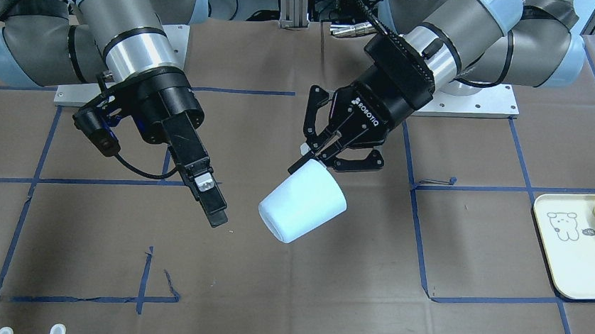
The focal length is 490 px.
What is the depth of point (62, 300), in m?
0.834
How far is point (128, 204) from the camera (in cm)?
93.8
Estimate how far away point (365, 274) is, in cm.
88.8
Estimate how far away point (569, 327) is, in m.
0.857
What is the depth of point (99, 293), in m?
0.841
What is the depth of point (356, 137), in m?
0.579
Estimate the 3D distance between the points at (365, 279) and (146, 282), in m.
0.383
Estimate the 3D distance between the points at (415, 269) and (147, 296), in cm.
47.3
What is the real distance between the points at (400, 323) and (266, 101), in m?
0.566
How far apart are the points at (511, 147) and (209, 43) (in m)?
0.726
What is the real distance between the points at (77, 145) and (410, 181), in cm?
67.2
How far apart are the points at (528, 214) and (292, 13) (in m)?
0.697
